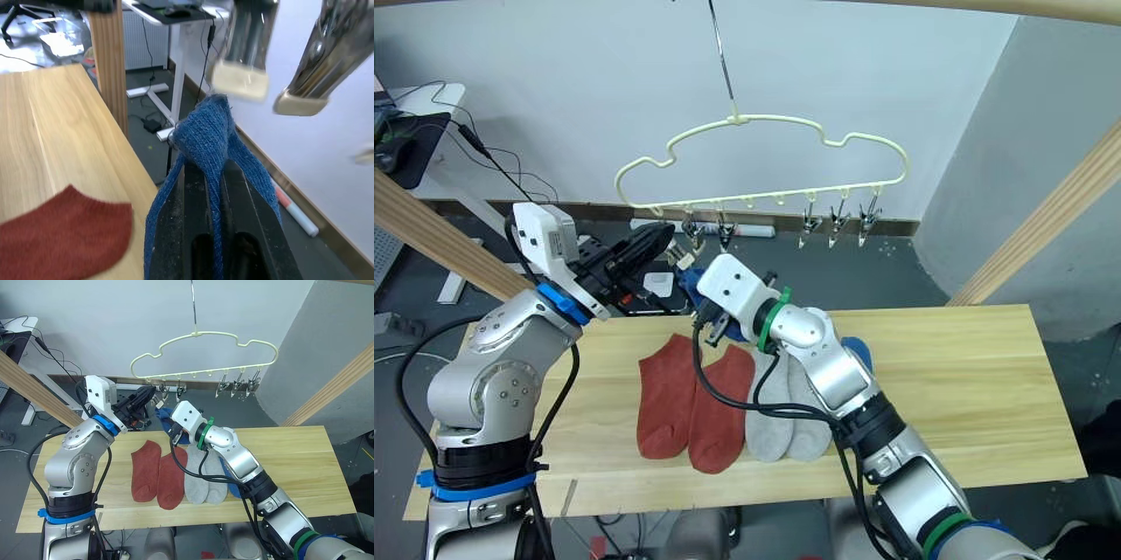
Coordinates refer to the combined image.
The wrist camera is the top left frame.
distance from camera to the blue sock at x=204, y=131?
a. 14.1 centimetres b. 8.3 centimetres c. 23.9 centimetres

b. 8.3 centimetres

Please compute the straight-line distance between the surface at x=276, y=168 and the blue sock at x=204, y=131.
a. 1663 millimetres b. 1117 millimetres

b. 1117 millimetres

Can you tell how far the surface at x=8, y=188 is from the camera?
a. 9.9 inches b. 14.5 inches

a. 9.9 inches

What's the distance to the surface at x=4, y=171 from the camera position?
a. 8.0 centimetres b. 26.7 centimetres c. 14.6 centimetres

b. 26.7 centimetres

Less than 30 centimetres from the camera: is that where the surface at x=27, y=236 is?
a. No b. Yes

b. Yes

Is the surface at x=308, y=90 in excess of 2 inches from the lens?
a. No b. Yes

b. Yes

